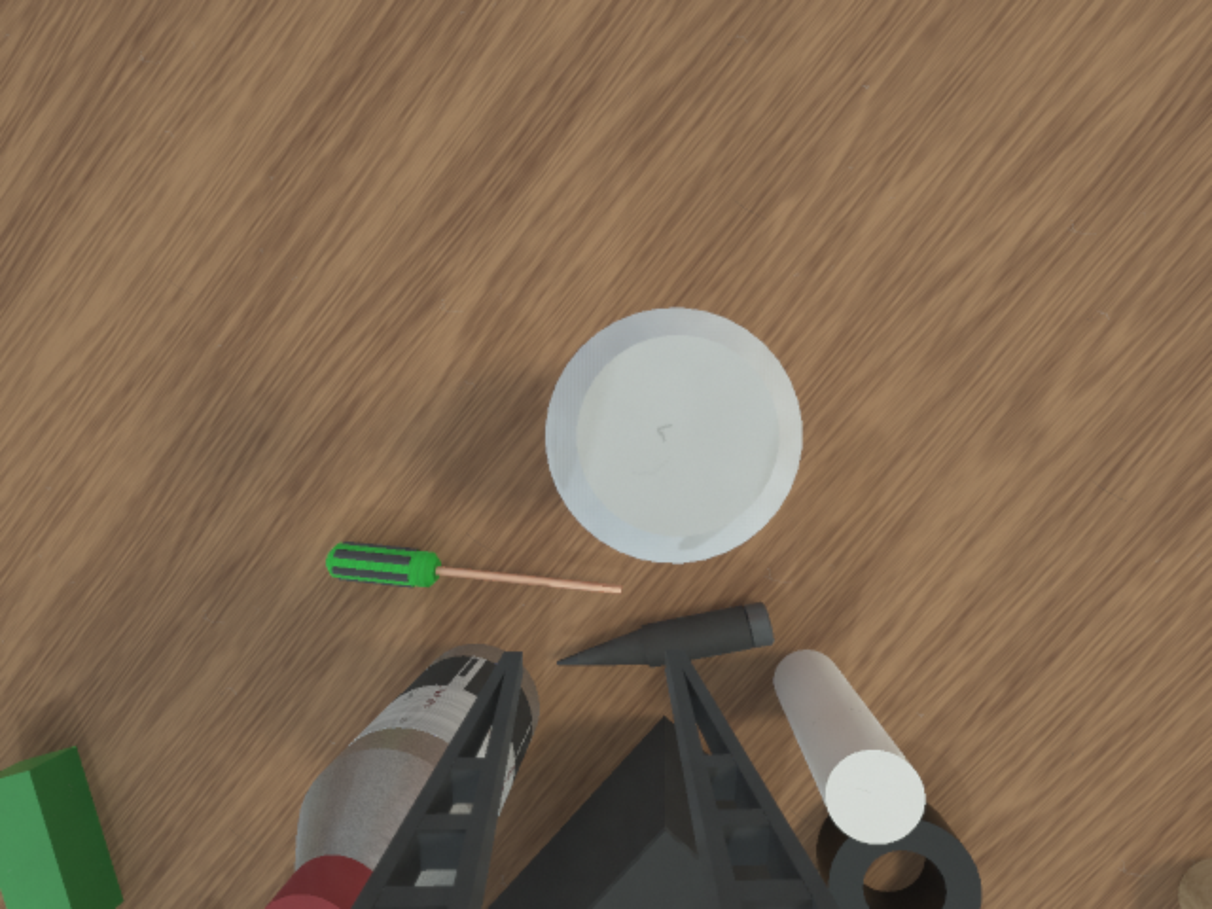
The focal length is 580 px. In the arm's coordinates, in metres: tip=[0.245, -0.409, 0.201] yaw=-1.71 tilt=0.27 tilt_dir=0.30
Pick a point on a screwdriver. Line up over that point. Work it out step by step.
Screwdriver: pixel (425, 569)
Spot straight below the gripper: (632, 534)
Error right in the picture ≈ -0.089 m
Error up in the picture ≈ -0.013 m
Picture right, in the arm's axes = (cos(yaw), sin(yaw)) = (cos(-1.71), sin(-1.71)) = (-0.139, -0.990)
Picture up, in the arm's axes = (-sin(yaw), cos(yaw)) = (0.990, -0.139)
Move = error right × picture right + error up × picture up = -0.089 × (-0.139, -0.990) + (-0.013) × (0.990, -0.139) = (0.000, 0.090) m
New position = tip + move = (0.245, -0.409) + (0.000, 0.090) = (0.245, -0.319) m
Length of the move = √(0.000² + 0.090²) = 0.090 m
Lined up to begin with (within 0.02 m)? 0.090 ≥ 0.02, so no
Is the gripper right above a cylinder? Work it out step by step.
Cylinder: pixel (849, 750)
Spot straight below the gripper: (632, 534)
Error right in the picture ≈ 0.069 m
Error up in the picture ≈ -0.051 m
Picture right, in the arm's axes = (cos(yaw), sin(yaw)) = (cos(-1.71), sin(-1.71)) = (-0.139, -0.990)
Picture up, in the arm's axes = (-sin(yaw), cos(yaw)) = (0.990, -0.139)
Move = error right × picture right + error up × picture up = 0.069 × (-0.139, -0.990) + (-0.051) × (0.990, -0.139) = (-0.060, -0.061) m
New position = tip + move = (0.245, -0.409) + (-0.060, -0.061) = (0.185, -0.470) m
Length of the move = √((-0.060)² + (-0.061)²) = 0.086 m
Lined up (within 0.02 m)? 0.086 ≥ 0.02, so no
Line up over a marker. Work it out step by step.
Marker: pixel (686, 635)
Spot straight below the gripper: (632, 534)
Error right in the picture ≈ 0.024 m
Error up in the picture ≈ -0.038 m
Picture right, in the arm's axes = (cos(yaw), sin(yaw)) = (cos(-1.71), sin(-1.71)) = (-0.139, -0.990)
Picture up, in the arm's axes = (-sin(yaw), cos(yaw)) = (0.990, -0.139)
Move = error right × picture right + error up × picture up = 0.024 × (-0.139, -0.990) + (-0.038) × (0.990, -0.139) = (-0.041, -0.018) m
New position = tip + move = (0.245, -0.409) + (-0.041, -0.018) = (0.204, -0.427) m
Length of the move = √((-0.041)² + (-0.018)²) = 0.045 m
Lined up to begin with (within 0.02 m)? 0.045 ≥ 0.02, so no
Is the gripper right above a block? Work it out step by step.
Block: pixel (53, 837)
Spot straight below the gripper: (632, 534)
Error right in the picture ≈ -0.266 m
Error up in the picture ≈ -0.141 m
Picture right, in the arm's axes = (cos(yaw), sin(yaw)) = (cos(-1.71), sin(-1.71)) = (-0.139, -0.990)
Picture up, in the arm's axes = (-sin(yaw), cos(yaw)) = (0.990, -0.139)
Move = error right × picture right + error up × picture up = -0.266 × (-0.139, -0.990) + (-0.141) × (0.990, -0.139) = (-0.103, 0.283) m
New position = tip + move = (0.245, -0.409) + (-0.103, 0.283) = (0.142, -0.126) m
Length of the move = √((-0.103)² + 0.283²) = 0.301 m
Lined up (within 0.02 m)? 0.301 ≥ 0.02, so no
